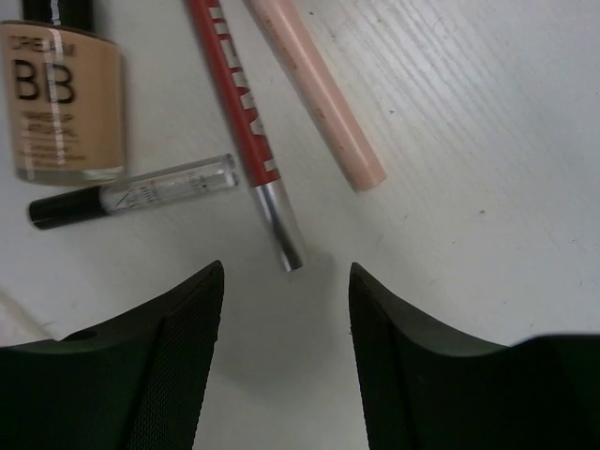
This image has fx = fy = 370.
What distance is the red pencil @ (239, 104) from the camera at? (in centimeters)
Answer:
around 14.4 centimeters
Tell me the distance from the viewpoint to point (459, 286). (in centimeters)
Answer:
around 17.3 centimeters
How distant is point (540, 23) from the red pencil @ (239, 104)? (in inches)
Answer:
around 4.8 inches
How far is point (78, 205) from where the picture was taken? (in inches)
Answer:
around 6.1 inches
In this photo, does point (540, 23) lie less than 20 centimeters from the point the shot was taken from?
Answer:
yes
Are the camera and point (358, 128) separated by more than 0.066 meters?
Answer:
yes
